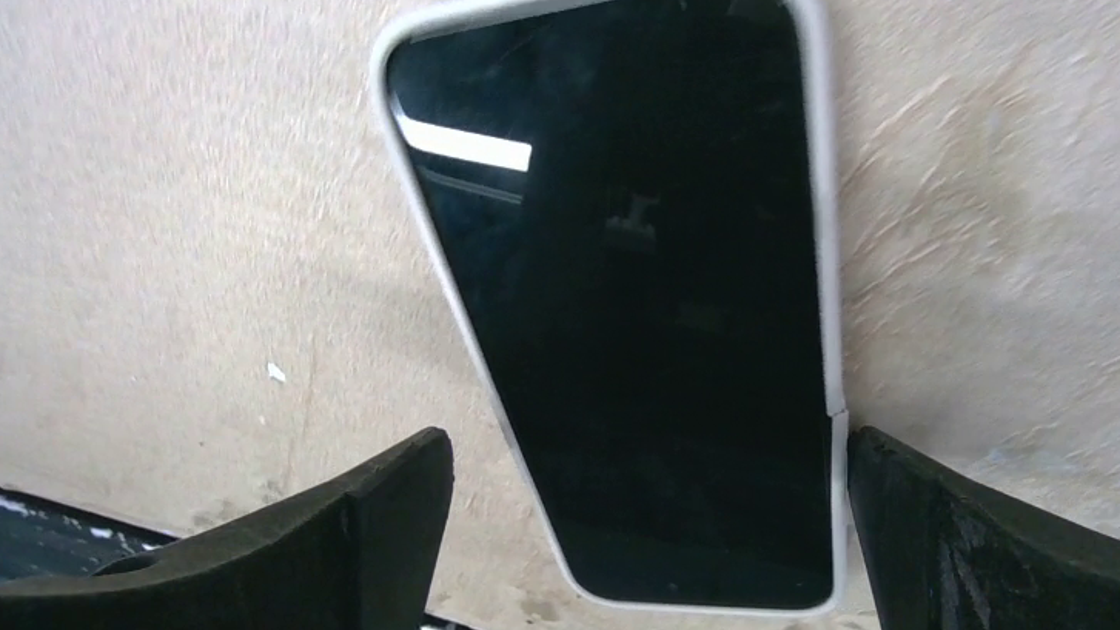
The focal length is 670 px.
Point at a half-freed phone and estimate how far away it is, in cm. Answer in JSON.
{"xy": [609, 130], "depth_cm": 11.6}
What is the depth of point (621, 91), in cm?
11.2
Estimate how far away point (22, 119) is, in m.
0.143
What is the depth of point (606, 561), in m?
0.181
